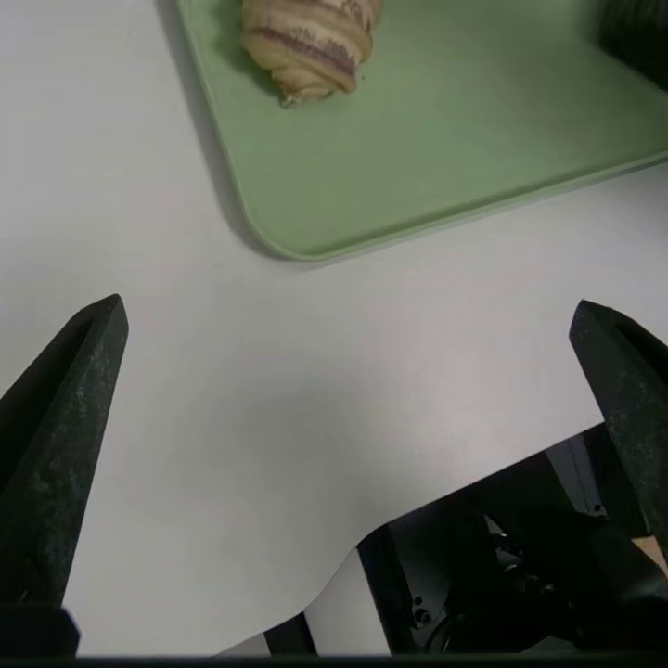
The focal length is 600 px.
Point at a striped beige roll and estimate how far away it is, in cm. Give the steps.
Location: (304, 38)
Opposite edges: (248, 52), (370, 52)
Apparent size = 370 − 248 = 122 px
True size ≈ 5.8 cm
Distance = focal length × true size / apparent size = 600 × 5.8 / 122 = 28.5 cm
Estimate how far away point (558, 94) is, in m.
0.35
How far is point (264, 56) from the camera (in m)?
0.27
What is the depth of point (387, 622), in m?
0.43
